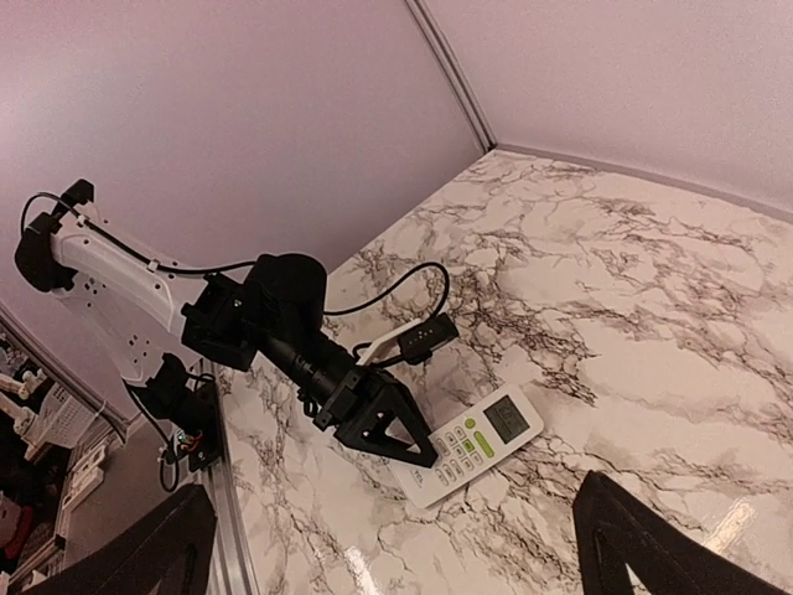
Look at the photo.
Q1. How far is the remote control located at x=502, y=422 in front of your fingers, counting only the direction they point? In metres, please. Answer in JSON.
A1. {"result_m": 0.208}

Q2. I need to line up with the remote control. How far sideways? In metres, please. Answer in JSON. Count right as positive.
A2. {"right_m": 0.100}

